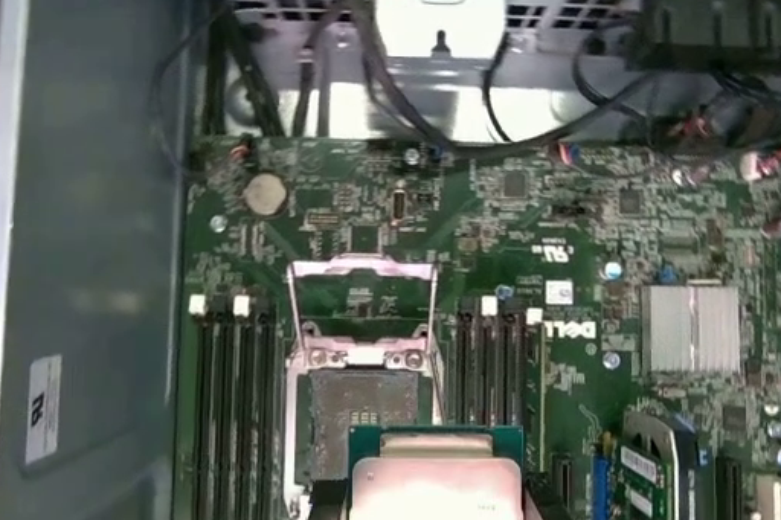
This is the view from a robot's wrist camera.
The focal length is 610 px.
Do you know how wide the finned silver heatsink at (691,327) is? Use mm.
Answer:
Just about 46 mm.
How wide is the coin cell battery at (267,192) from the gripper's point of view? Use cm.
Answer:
That'd be about 2.1 cm.
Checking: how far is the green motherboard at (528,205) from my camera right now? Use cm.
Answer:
30.2 cm, roughly.
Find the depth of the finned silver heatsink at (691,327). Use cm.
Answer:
The depth is 28.8 cm.
